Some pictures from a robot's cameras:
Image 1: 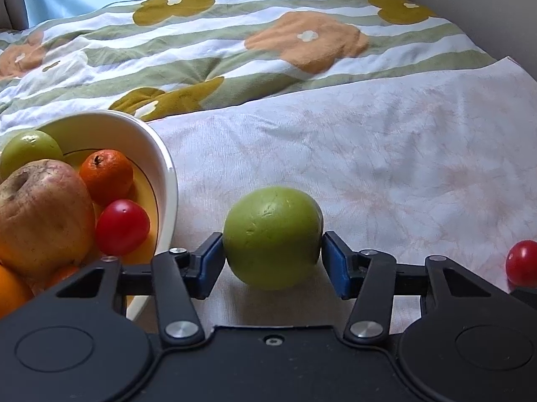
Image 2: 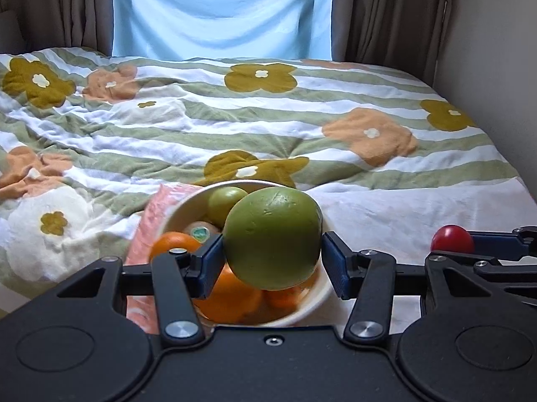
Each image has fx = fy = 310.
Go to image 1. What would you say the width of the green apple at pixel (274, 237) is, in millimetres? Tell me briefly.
43 millimeters or so.
